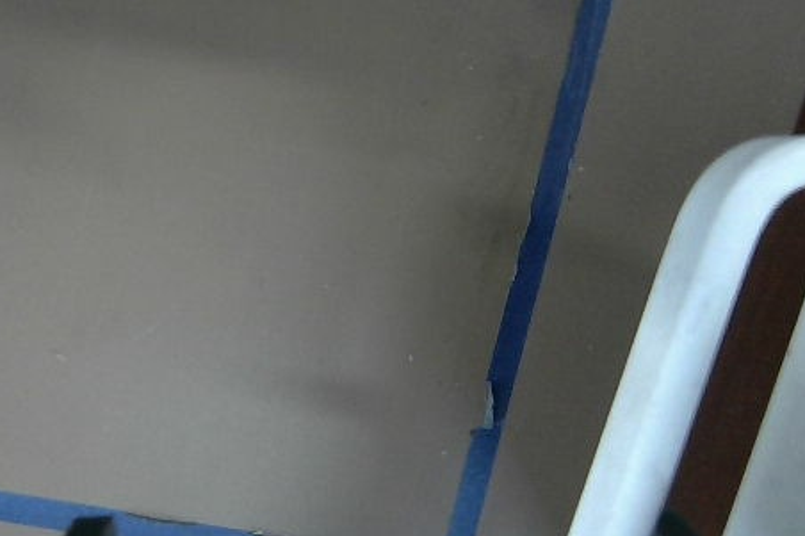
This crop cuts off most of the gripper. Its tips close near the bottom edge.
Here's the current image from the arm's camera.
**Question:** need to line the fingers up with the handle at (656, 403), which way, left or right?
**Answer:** Right!

